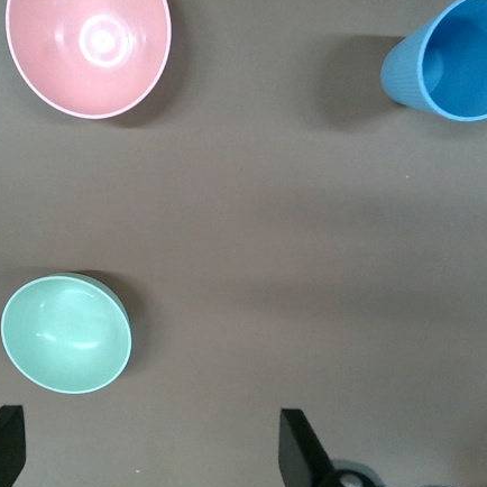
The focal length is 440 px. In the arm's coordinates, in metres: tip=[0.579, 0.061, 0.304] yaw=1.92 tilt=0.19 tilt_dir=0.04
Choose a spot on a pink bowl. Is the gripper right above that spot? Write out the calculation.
Pink bowl: pixel (88, 47)
Where the gripper would land: (187, 230)
Gap right in the image ≈ -0.089 m
Gap up in the image ≈ 0.175 m
Image right, in the arm's axes = (cos(yaw), sin(yaw)) = (cos(1.92), sin(1.92)) = (-0.342, 0.940)
Image up, in the arm's axes = (-sin(yaw), cos(yaw)) = (-0.940, -0.342)
Move = gap right × image right + gap up × image up = -0.089 × (-0.342, 0.940) + 0.175 × (-0.940, -0.342) = (-0.134, -0.144) m
New position = tip + move = (0.579, 0.061) + (-0.134, -0.144) = (0.445, -0.083) m
Distance to move = √((-0.134)² + (-0.144)²) = 0.197 m
Lined up (within 0.02 m)? 0.197 ≥ 0.02, so no
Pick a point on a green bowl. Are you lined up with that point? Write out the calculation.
Green bowl: pixel (65, 324)
Where the gripper would land: (187, 230)
Gap right in the image ≈ -0.139 m
Gap up in the image ≈ -0.108 m
Image right, in the arm's axes = (cos(yaw), sin(yaw)) = (cos(1.92), sin(1.92)) = (-0.342, 0.940)
Image up, in the arm's axes = (-sin(yaw), cos(yaw)) = (-0.940, -0.342)
Move = gap right × image right + gap up × image up = -0.139 × (-0.342, 0.940) + (-0.108) × (-0.940, -0.342) = (0.149, -0.094) m
New position = tip + move = (0.579, 0.061) + (0.149, -0.094) = (0.728, -0.033) m
Distance to move = √(0.149² + (-0.094)²) = 0.176 m
Lined up (within 0.02 m)? 0.176 ≥ 0.02, so no
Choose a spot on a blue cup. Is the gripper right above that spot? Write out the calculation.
Blue cup: pixel (469, 62)
Where the gripper would land: (187, 230)
Gap right in the image ≈ 0.237 m
Gap up in the image ≈ 0.153 m
Image right, in the arm's axes = (cos(yaw), sin(yaw)) = (cos(1.92), sin(1.92)) = (-0.342, 0.940)
Image up, in the arm's axes = (-sin(yaw), cos(yaw)) = (-0.940, -0.342)
Move = gap right × image right + gap up × image up = 0.237 × (-0.342, 0.940) + 0.153 × (-0.940, -0.342) = (-0.225, 0.170) m
New position = tip + move = (0.579, 0.061) + (-0.225, 0.170) = (0.354, 0.231) m
Distance to move = √((-0.225)² + 0.170²) = 0.282 m
Lined up (within 0.02 m)? 0.282 ≥ 0.02, so no
